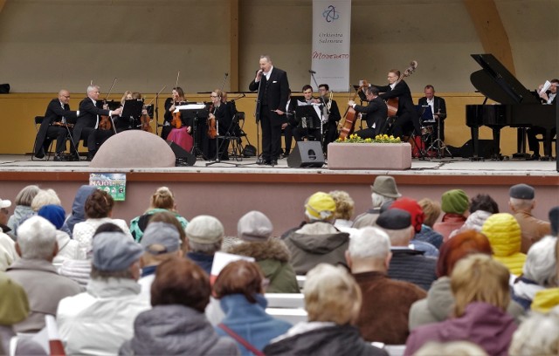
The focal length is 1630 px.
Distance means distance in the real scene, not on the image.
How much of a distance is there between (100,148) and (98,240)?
524 inches

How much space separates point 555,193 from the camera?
18.1 metres

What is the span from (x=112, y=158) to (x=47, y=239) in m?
12.2

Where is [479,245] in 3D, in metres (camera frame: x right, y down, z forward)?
(0.97, 0.33, 7.94)

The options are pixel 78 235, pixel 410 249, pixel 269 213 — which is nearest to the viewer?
pixel 410 249

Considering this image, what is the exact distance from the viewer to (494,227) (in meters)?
9.07

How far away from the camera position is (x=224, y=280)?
687 centimetres

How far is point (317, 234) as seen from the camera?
10717 mm

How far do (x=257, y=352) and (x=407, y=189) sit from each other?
40.6 feet

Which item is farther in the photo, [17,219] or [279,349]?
[17,219]

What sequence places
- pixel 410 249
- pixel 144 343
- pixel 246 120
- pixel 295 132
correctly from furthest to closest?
pixel 246 120 > pixel 295 132 > pixel 410 249 > pixel 144 343

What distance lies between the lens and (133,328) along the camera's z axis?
6.94m

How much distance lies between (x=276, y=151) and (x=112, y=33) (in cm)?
1332

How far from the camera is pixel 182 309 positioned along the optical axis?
20.4 feet

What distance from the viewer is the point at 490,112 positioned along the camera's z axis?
24.8m

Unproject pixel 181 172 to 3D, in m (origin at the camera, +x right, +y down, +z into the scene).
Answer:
(-1.18, -0.07, 19.61)

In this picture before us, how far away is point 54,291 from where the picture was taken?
26.8 ft

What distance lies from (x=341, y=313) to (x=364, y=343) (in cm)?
19

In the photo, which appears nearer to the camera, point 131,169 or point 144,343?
point 144,343

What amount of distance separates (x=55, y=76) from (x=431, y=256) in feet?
85.6

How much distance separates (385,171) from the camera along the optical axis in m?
19.2

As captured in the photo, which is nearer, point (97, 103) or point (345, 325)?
point (345, 325)

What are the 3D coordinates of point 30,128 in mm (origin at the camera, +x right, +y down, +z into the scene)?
(-5138, -1017, 33662)
